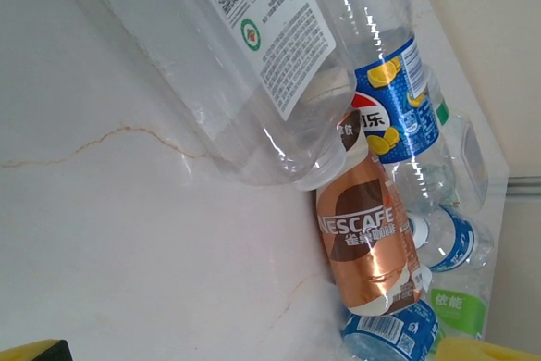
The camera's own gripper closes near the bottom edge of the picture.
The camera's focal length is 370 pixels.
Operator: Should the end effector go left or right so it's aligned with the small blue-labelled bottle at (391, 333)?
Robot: Right.
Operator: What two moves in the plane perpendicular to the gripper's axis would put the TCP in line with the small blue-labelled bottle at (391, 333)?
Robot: Right: 0.103 meters, down: 0.114 meters.
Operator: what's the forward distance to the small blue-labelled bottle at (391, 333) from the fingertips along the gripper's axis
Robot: 0.132 meters.
